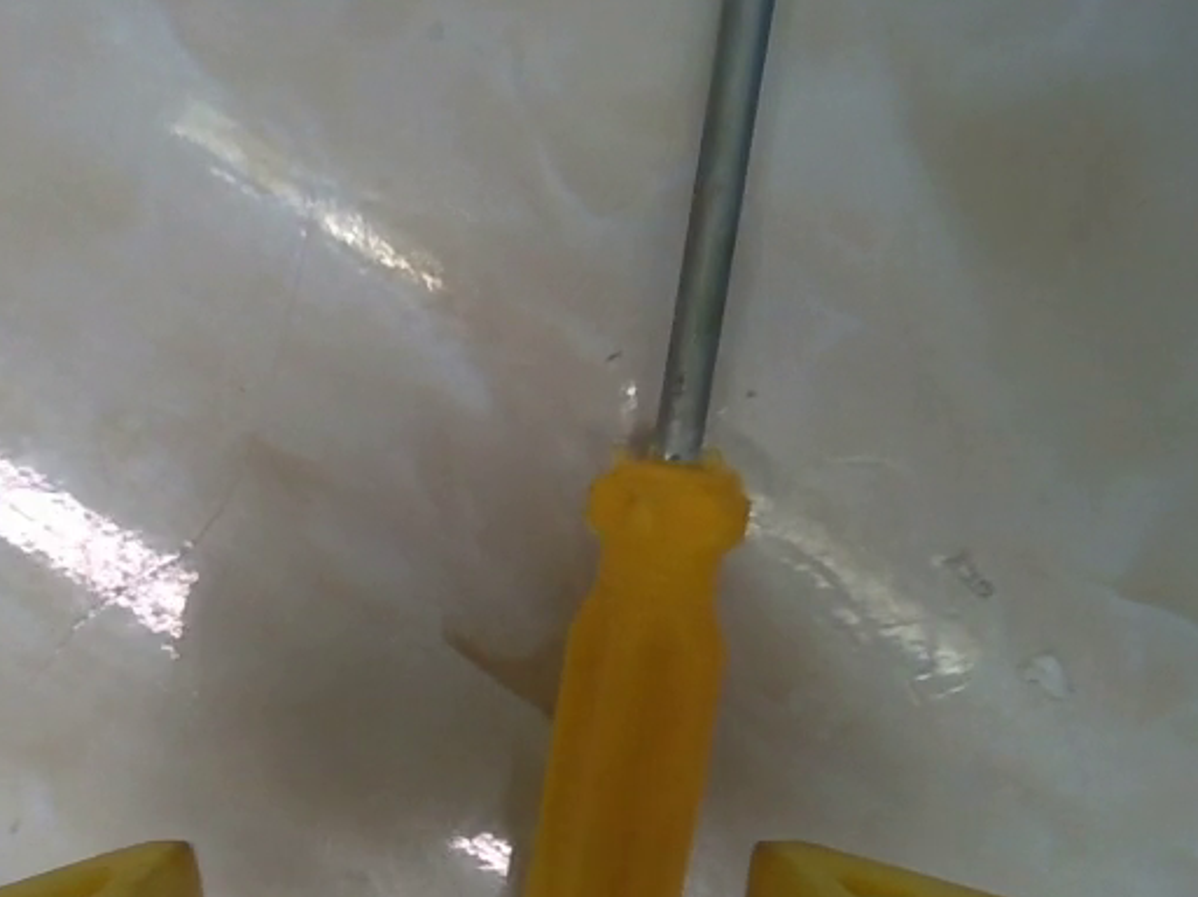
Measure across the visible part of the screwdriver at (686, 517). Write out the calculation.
True span: about 1.7 cm
Endpoints: (589, 502), (743, 527)
Apparent span = sqrt((743 - 589)^2 + (527 - 502)^2) = 156 px
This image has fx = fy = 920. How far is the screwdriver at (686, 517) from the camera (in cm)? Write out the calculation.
Distance from the camera = focal length * true span / apparent span = 920 * 1.7 / 156 = 10.0 cm
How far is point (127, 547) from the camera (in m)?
0.111
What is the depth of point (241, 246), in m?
0.104
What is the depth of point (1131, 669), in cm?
11.1
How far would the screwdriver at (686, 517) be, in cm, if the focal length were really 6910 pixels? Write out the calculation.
Distance from the camera = focal length * true span / apparent span = 6910 * 1.7 / 156 = 75.3 cm
